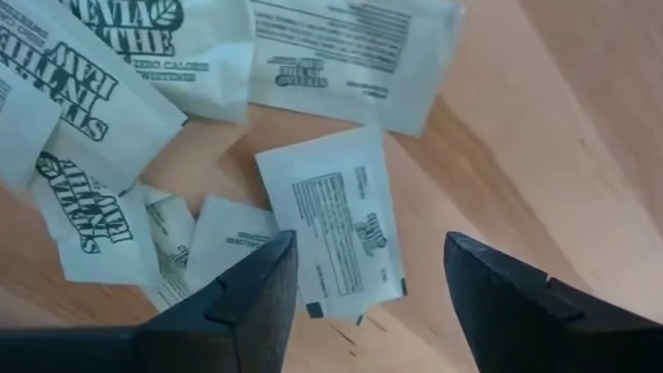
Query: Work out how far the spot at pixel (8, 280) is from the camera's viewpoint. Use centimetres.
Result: 12.8 centimetres
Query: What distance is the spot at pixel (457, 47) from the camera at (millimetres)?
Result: 93 millimetres
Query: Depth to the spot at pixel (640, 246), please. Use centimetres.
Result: 12.4 centimetres
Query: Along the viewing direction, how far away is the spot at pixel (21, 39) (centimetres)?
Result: 8.6 centimetres
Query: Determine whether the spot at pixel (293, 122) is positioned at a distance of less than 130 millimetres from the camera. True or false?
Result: true
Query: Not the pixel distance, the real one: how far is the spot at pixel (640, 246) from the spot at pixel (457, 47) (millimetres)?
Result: 97 millimetres
